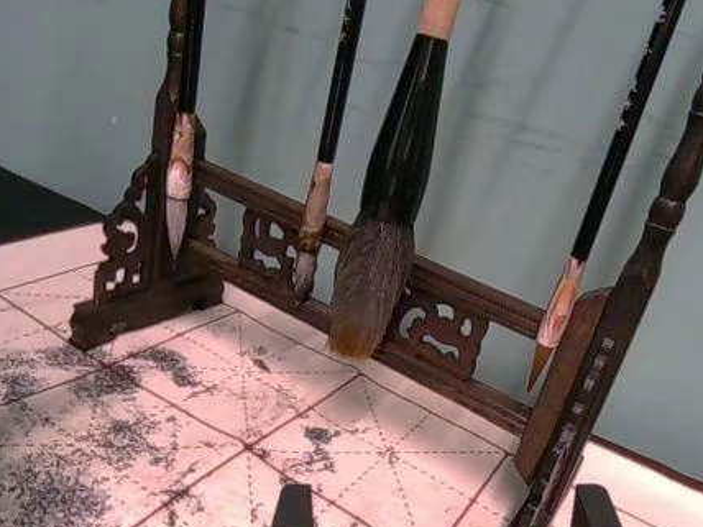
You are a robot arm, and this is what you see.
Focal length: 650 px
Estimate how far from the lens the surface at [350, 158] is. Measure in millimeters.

426

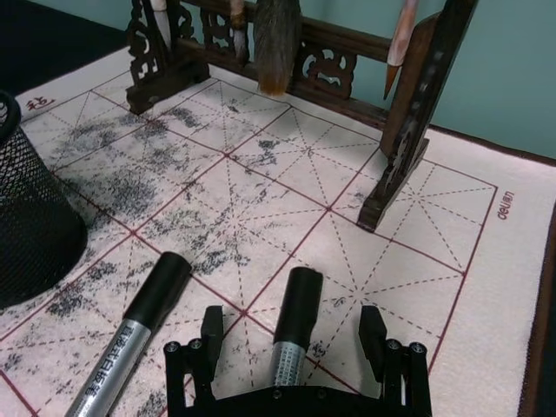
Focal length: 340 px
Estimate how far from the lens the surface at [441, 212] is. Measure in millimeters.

254

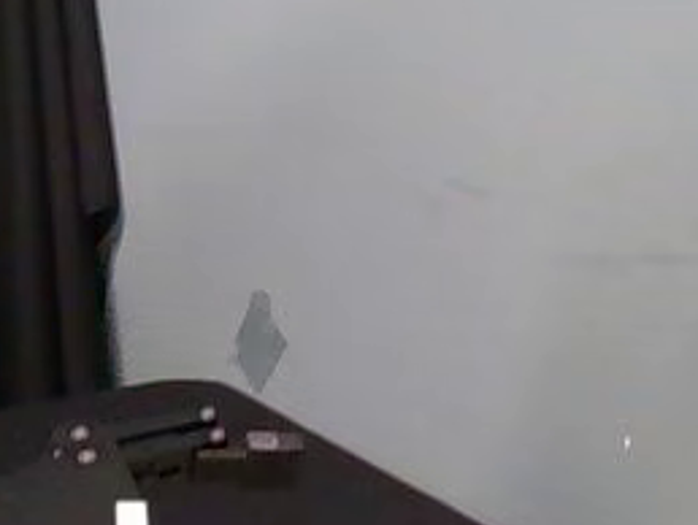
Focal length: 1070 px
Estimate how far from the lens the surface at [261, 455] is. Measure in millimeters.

333

